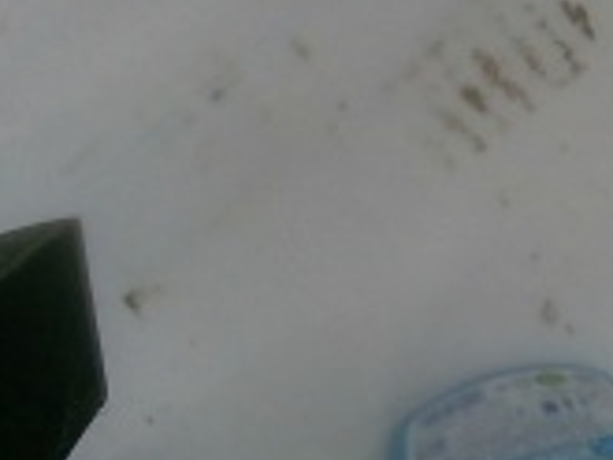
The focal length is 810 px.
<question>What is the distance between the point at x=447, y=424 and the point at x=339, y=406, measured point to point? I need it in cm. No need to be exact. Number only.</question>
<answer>4</answer>
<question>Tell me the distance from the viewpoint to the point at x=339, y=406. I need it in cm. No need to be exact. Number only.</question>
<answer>29</answer>
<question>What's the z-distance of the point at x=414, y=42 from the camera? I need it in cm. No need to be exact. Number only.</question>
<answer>27</answer>
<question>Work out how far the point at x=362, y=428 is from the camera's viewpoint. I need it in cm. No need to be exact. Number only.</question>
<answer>29</answer>
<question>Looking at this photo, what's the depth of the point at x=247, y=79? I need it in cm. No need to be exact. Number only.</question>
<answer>27</answer>
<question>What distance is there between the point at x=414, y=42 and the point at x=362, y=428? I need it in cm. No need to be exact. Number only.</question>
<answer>14</answer>
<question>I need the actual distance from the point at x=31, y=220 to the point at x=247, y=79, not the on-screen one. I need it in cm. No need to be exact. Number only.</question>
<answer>9</answer>
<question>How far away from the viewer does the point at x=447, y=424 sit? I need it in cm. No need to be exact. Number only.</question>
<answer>26</answer>
